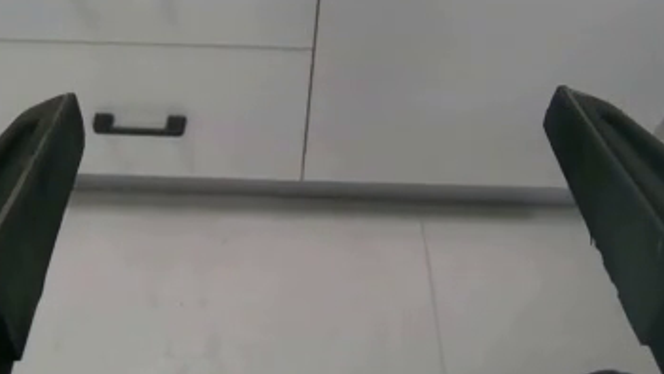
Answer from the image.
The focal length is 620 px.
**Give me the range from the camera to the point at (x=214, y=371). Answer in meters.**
It's about 0.73 m away.

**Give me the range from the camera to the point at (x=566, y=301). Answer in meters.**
It's about 0.84 m away.

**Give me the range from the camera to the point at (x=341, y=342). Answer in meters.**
It's about 0.77 m away.

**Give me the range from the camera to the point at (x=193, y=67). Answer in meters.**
It's about 0.61 m away.

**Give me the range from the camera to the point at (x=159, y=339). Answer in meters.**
It's about 0.75 m away.

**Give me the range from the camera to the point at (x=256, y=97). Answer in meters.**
It's about 0.66 m away.

